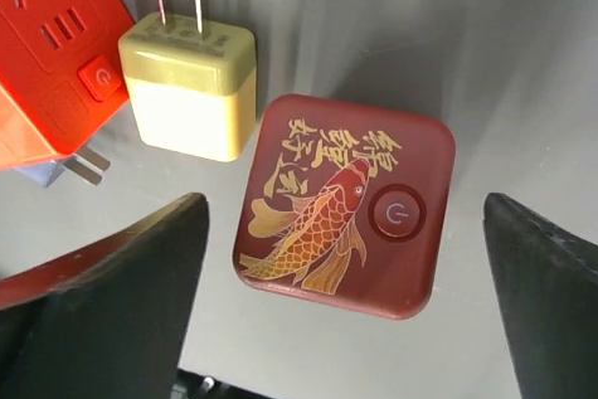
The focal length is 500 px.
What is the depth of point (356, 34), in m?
0.17
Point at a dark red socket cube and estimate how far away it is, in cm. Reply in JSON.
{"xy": [348, 204], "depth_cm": 13.7}
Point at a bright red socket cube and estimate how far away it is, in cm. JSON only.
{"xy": [32, 43], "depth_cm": 14.4}
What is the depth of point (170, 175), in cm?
23.6
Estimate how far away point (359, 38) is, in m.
0.17
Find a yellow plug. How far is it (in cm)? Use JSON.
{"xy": [191, 84], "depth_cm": 16.4}
